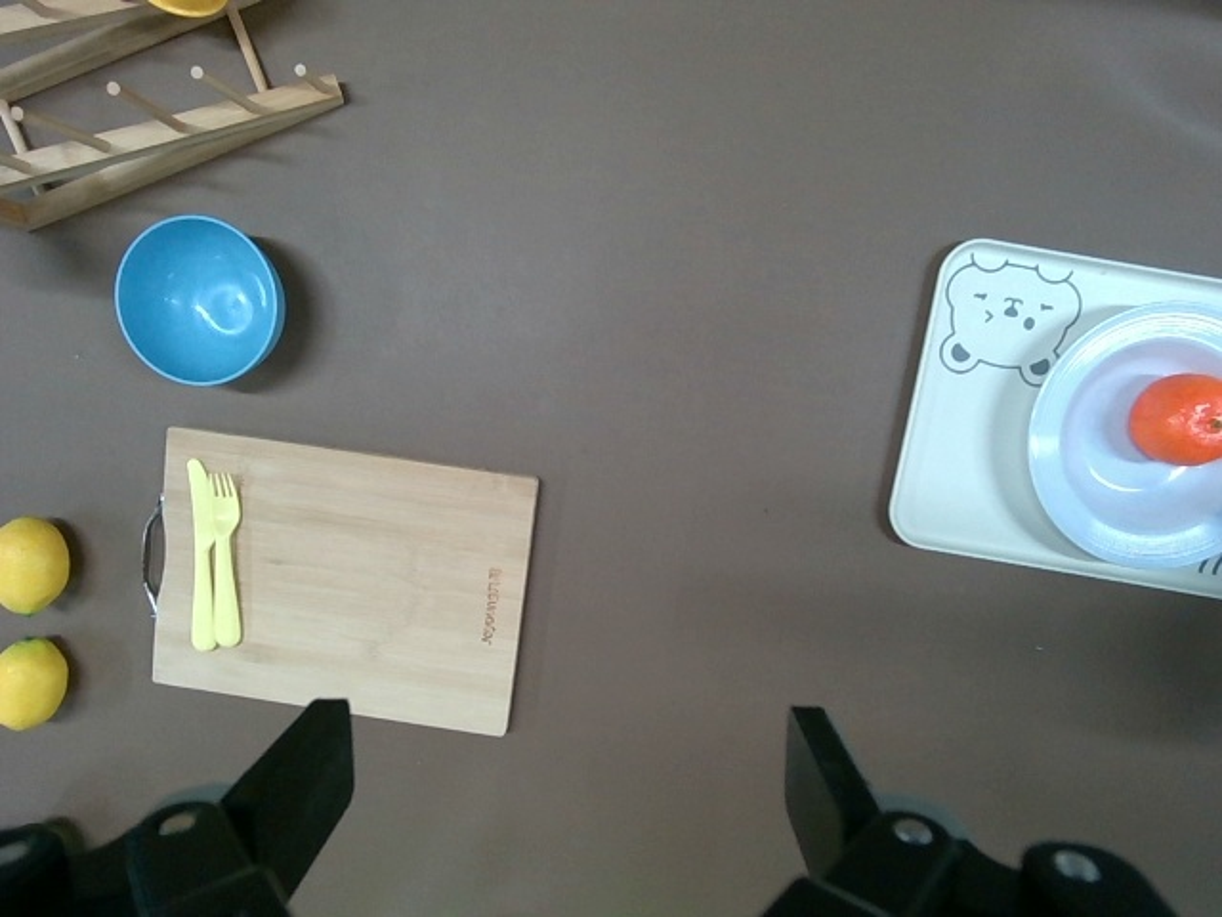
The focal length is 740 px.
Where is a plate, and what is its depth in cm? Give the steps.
Position in the image: (1135, 511)
Endpoints: (1125, 312), (1125, 564)
Size in the image = 564 − 312 = 252 px
Real size ≈ 21.8 cm
Depth = focal length × real size / size in the image = 740 × 21.8 / 252 = 64.0 cm
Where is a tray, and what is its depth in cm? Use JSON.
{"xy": [1012, 304], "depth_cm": 62.6}
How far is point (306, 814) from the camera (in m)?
0.130
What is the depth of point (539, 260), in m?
0.636
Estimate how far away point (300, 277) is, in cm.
64.3
